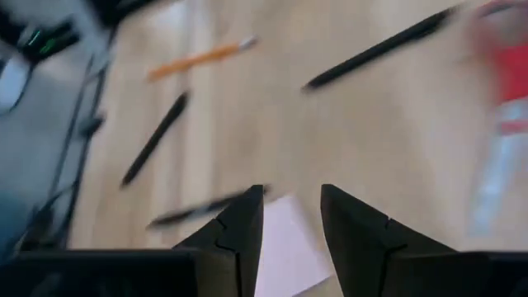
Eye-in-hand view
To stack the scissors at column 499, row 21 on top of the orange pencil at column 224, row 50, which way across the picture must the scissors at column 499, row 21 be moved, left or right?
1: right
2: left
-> 2
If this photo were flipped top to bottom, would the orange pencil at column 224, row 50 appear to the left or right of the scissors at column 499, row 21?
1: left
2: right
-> 1
